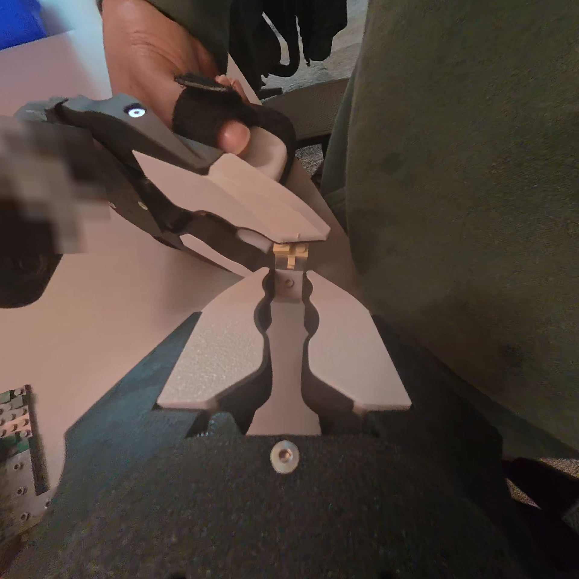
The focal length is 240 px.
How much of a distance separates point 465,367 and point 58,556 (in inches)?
7.11

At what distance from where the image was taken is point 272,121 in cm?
12.3

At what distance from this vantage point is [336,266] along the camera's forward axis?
228mm

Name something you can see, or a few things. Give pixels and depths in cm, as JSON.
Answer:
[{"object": "pale table", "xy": [103, 313], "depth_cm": 21.3}, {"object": "dark green sweatshirt", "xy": [454, 188], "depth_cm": 12.1}]

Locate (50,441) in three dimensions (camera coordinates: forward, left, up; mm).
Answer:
(183, 180, -114)

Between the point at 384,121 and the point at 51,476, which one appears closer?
the point at 384,121

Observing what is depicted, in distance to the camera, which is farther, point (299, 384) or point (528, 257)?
point (299, 384)

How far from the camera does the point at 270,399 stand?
19.3 cm

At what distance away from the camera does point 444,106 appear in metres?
0.113

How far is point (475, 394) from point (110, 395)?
0.699 feet

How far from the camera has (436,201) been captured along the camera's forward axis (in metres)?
0.131

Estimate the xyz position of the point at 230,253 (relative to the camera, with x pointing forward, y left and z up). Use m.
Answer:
(0.154, 0.037, 0.023)

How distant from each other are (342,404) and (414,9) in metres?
0.168

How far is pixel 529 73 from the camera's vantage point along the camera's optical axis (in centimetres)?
8.8

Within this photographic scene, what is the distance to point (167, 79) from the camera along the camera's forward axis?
113 millimetres

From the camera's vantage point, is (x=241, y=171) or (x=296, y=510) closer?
(x=296, y=510)

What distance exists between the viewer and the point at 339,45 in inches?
54.46

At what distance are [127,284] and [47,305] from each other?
69 millimetres
